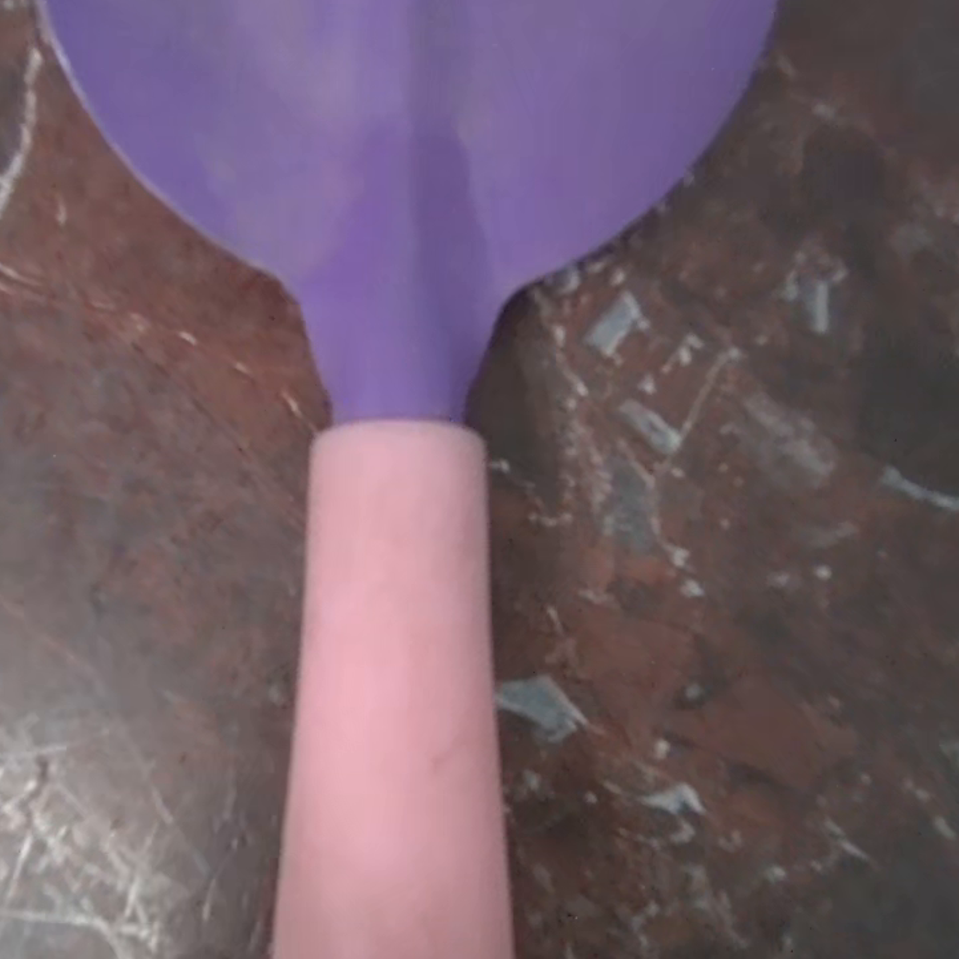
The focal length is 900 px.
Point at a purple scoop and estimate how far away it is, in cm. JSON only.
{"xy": [411, 1], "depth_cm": 9.5}
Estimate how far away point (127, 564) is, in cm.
10.7
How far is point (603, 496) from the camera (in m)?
0.106
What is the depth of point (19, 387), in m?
0.107
